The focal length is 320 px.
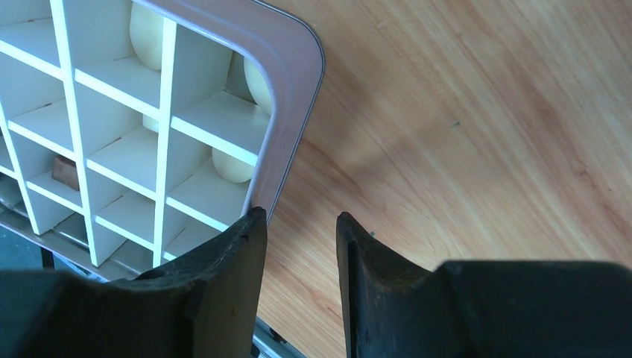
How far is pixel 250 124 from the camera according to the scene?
14.4 cm

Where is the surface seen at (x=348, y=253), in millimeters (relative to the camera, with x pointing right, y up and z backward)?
(10, -23, -94)

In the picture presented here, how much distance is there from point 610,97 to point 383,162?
0.094m

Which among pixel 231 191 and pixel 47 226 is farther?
pixel 47 226

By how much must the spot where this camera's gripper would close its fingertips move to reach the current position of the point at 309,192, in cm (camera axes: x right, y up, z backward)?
(0.4, 0.9, -4.4)

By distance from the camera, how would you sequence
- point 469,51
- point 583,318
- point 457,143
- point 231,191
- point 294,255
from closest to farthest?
point 583,318
point 469,51
point 457,143
point 231,191
point 294,255

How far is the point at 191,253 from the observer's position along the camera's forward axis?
0.093 metres

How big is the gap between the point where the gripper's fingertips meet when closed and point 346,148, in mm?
46

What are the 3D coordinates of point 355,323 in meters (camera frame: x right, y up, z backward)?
(0.010, -0.035, -0.075)

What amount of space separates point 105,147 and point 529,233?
0.745ft

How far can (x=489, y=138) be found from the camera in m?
0.146

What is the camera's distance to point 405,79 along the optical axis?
0.470 feet

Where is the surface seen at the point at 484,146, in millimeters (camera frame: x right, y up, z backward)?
(80, 14, -149)

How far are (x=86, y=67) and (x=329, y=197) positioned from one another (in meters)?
0.134

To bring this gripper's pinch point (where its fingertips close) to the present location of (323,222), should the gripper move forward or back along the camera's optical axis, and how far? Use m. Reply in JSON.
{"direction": "forward", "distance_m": 0.054}

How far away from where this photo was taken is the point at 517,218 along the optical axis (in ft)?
0.534

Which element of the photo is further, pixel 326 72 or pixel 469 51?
pixel 326 72

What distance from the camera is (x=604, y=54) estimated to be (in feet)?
0.388

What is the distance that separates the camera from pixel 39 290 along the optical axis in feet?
0.108

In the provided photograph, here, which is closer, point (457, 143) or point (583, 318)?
point (583, 318)

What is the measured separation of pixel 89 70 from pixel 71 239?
140mm

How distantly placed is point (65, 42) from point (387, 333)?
15.3cm

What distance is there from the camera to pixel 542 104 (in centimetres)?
13.3

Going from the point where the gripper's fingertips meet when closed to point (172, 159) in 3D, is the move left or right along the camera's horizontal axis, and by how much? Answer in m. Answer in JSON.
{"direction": "left", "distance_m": 0.060}

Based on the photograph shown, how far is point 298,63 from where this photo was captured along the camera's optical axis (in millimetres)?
123

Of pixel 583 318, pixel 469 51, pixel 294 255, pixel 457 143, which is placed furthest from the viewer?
pixel 294 255

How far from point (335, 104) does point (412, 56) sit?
42mm
